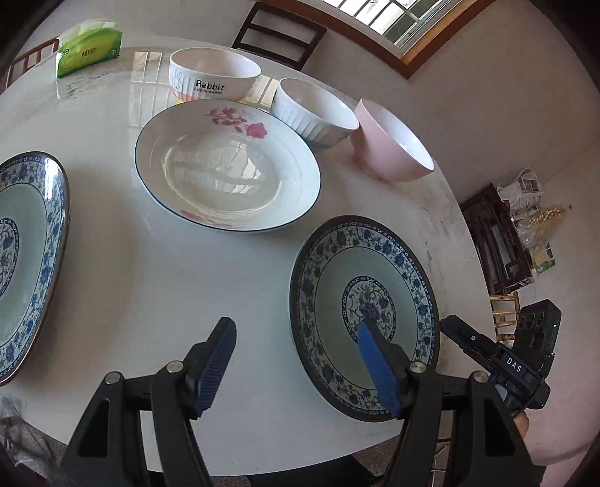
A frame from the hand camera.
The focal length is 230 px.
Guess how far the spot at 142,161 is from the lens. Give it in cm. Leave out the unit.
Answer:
13.1
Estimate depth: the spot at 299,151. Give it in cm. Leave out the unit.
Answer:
22.4
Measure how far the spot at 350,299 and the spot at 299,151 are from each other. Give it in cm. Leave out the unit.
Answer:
15.8
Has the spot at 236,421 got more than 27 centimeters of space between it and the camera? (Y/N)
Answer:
N
